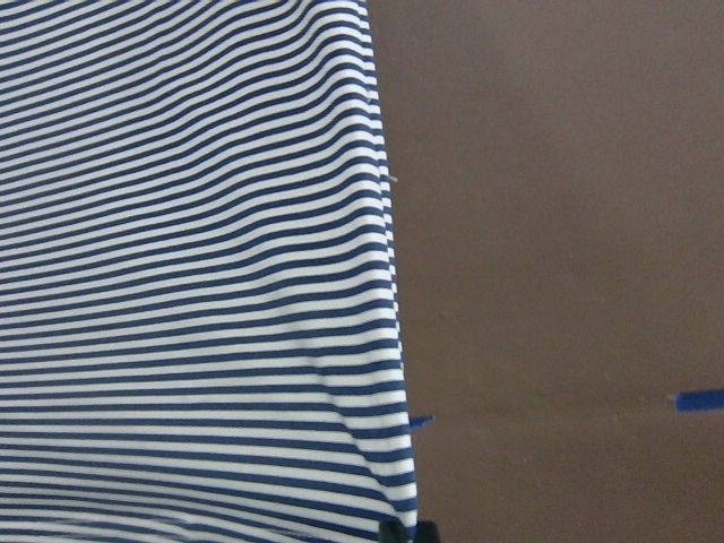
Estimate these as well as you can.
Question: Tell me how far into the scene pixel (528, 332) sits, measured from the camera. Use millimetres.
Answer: Pixel (528, 332) sits about 258 millimetres away.

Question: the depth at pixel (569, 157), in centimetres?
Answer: It's about 24.5 centimetres away.

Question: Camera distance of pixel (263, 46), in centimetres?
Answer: 23.8 centimetres from the camera.

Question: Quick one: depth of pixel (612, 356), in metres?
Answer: The camera is 0.253 metres from pixel (612, 356).

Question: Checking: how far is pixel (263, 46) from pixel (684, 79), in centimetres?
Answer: Approximately 19.0 centimetres.

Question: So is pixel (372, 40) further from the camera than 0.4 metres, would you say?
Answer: nope

